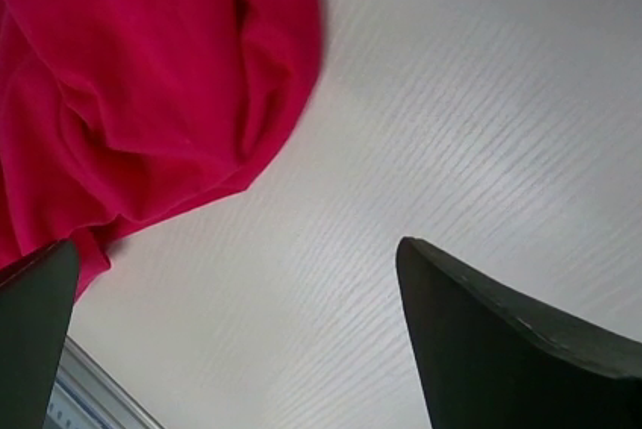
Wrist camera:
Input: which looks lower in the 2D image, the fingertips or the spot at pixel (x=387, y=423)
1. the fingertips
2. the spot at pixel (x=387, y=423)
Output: 2
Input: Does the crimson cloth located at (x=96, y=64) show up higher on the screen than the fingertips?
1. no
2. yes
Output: 2
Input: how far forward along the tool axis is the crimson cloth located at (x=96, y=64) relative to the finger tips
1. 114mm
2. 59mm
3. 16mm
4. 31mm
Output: 1
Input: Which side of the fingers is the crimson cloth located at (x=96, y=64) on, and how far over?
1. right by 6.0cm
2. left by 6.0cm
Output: 2
